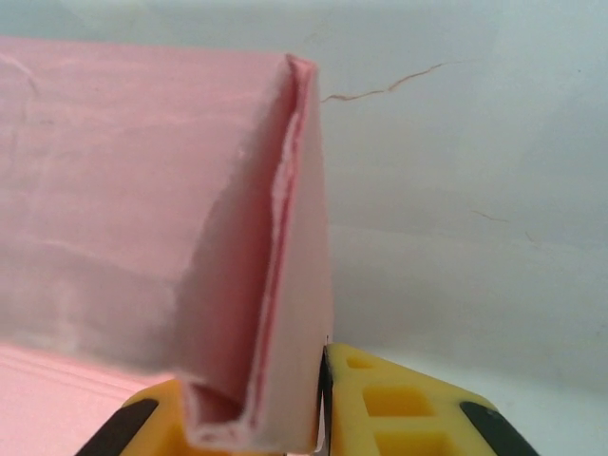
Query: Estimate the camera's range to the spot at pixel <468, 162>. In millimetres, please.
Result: 146 millimetres
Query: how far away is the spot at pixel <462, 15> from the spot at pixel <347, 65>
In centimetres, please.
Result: 5.3 centimetres
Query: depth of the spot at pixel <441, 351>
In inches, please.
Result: 5.3 inches
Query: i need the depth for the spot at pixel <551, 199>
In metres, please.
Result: 0.136 metres
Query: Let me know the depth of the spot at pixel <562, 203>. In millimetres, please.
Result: 135 millimetres
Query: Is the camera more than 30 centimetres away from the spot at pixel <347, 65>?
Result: No
